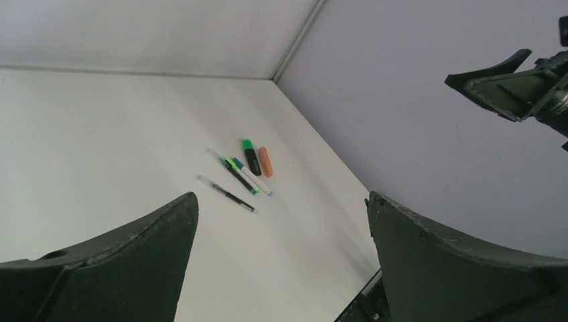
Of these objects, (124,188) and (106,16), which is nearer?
(124,188)

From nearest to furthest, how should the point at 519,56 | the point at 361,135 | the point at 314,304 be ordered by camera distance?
1. the point at 519,56
2. the point at 314,304
3. the point at 361,135

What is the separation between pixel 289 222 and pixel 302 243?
0.054 m

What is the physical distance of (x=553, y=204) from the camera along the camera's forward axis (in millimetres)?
675

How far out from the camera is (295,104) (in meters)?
1.072

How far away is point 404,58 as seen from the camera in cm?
81.9

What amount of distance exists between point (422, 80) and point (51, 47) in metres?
0.878

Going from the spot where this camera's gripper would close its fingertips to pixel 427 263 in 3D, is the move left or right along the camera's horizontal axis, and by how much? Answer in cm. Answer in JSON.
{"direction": "right", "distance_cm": 4.4}

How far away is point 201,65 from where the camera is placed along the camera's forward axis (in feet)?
2.737

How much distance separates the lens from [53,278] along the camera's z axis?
56mm

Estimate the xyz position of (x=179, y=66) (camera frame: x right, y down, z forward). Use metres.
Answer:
(-0.292, -0.263, 0.787)

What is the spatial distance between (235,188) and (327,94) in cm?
53.3

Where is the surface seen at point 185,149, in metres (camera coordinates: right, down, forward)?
(-0.217, -0.027, 0.620)

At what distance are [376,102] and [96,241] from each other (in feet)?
2.952

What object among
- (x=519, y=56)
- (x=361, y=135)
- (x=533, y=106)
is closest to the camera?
(x=533, y=106)

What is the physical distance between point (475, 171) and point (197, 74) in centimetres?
82.3

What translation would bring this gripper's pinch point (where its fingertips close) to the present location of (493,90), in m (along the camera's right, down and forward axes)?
(0.275, -0.112, 0.226)

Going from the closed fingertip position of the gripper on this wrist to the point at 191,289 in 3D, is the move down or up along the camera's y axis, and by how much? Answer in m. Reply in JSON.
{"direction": "down", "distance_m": 0.177}

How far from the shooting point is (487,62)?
70.3 centimetres

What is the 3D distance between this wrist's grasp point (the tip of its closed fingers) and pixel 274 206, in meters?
0.507

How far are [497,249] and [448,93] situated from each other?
2.684 feet

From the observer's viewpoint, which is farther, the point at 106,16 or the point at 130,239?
the point at 106,16

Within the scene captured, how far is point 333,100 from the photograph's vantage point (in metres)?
0.979

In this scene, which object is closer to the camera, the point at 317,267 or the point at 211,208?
the point at 211,208

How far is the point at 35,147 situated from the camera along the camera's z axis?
1.493ft

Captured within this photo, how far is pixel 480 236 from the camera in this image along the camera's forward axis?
2.559 feet

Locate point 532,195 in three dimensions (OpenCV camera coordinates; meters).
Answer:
(0.603, 0.081, 0.695)
